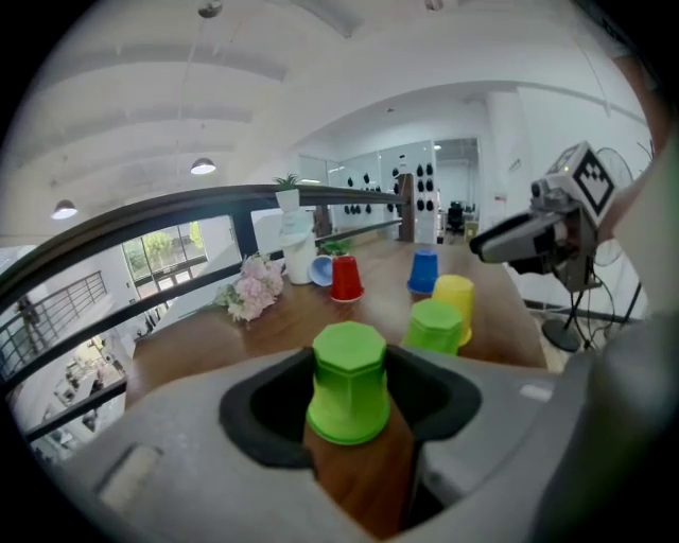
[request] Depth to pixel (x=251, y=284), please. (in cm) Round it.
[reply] 26 centimeters
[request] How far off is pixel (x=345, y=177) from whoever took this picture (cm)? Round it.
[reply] 401 centimeters
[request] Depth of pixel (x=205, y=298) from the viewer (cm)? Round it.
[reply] 36 centimeters
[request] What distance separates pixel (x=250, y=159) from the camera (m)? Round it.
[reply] 3.09 meters
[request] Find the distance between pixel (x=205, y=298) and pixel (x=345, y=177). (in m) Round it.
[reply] 4.48 meters
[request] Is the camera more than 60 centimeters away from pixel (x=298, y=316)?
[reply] No
